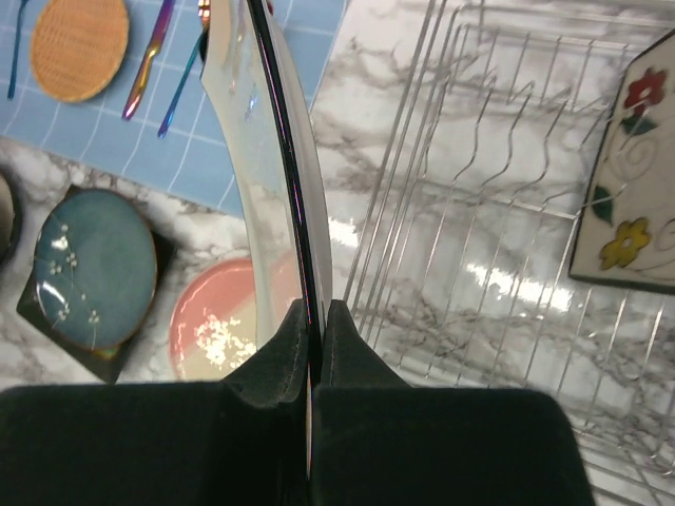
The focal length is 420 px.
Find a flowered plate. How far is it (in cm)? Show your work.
Pixel: (95, 268)
Endpoints: (95, 190), (95, 349)
Size in the image = 349 - 190 = 159 px
Physical size ≈ 20.8 cm
Distance = focal length × physical size / size in the image = 420 × 20.8 / 159 = 54.9 cm
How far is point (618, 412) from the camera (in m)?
0.392
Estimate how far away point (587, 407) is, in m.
0.400
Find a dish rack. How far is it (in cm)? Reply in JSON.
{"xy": [462, 295], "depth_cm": 44.0}
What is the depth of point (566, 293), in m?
0.411
